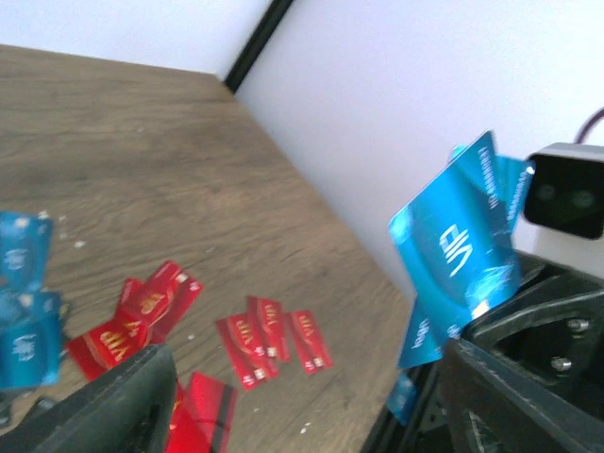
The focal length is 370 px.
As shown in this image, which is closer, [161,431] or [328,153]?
[161,431]

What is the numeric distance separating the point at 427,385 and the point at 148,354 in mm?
614

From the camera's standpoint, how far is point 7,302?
310 mm

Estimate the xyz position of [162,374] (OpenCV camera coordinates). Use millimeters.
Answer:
(-32, 32, 81)

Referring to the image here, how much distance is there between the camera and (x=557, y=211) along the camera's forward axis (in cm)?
19.6

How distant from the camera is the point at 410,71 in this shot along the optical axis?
687 mm

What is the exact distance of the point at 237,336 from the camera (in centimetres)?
43.4

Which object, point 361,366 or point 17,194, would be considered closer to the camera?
point 17,194

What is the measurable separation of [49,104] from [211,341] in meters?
0.38

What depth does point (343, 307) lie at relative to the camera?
1.947 feet

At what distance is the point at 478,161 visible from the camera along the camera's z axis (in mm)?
129

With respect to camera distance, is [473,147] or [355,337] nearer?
[473,147]

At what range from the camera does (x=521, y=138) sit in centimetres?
62.1

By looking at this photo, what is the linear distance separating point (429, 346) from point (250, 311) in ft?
1.15

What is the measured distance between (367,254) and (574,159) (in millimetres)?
572

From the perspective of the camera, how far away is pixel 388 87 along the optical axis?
71.4 cm

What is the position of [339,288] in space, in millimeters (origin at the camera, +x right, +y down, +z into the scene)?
(56, 98, 620)

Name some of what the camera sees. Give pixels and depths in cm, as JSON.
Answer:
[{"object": "bright blue credit card", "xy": [456, 247], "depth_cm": 13.6}]
